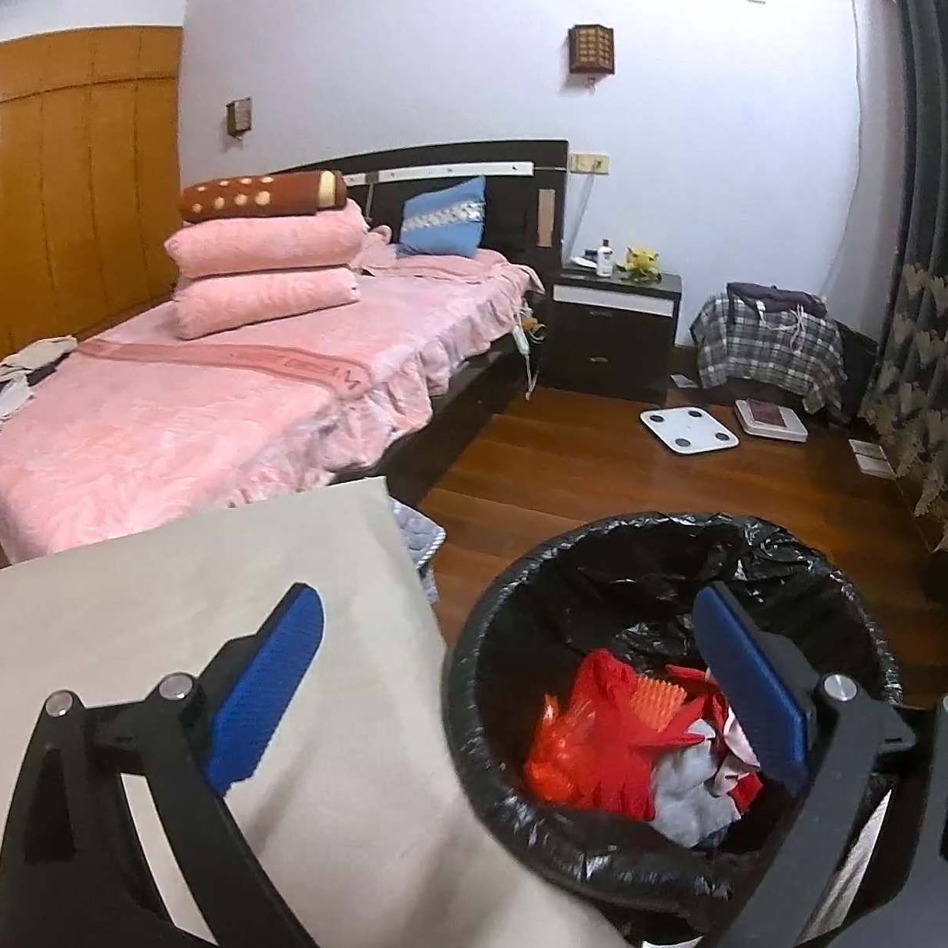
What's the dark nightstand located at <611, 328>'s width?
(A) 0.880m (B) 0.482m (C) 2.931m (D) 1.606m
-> (B) 0.482m
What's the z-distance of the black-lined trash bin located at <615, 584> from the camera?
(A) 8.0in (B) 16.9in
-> (B) 16.9in
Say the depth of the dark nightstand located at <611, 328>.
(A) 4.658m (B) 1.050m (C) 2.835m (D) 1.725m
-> (D) 1.725m
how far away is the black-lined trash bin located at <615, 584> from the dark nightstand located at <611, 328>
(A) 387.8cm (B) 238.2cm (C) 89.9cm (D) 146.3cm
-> (D) 146.3cm
